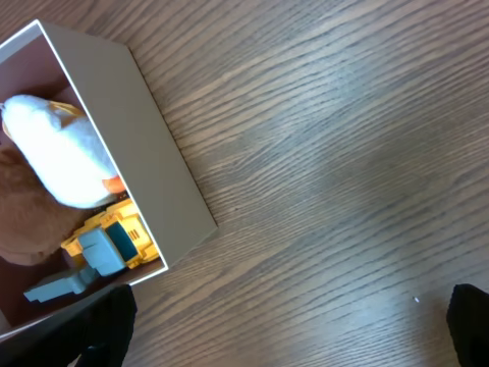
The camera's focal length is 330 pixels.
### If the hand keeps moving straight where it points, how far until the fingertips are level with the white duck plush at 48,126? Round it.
The fingertips would draw level with the white duck plush at 48,126 after a forward move of 18 centimetres.

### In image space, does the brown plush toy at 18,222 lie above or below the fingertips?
The brown plush toy at 18,222 appears above the fingertips in the frame.

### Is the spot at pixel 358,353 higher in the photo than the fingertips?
No.

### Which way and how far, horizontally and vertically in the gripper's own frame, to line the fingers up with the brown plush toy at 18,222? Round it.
The sideways and vertical offset from the gripper's axis to the brown plush toy at 18,222 is 22 centimetres left and 7 centimetres down.

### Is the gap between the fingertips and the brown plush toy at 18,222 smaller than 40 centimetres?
yes

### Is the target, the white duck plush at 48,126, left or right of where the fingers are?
The white duck plush at 48,126 lies to the gripper's left.

